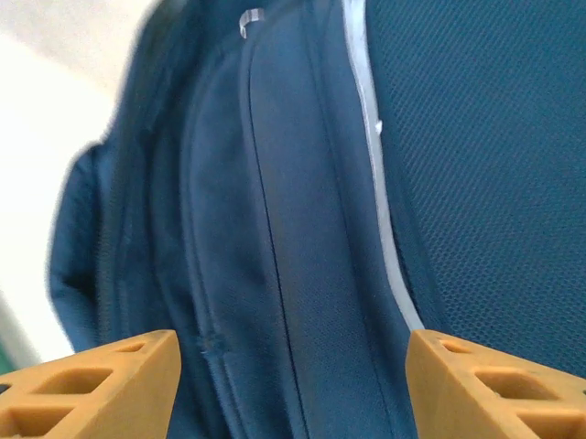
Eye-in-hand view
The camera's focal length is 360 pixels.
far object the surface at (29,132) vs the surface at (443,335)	surface at (29,132)
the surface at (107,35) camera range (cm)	20.7
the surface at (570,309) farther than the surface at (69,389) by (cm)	5.2
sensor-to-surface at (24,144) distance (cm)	20.0
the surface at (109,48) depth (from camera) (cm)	20.6
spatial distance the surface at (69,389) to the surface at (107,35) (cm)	20.6
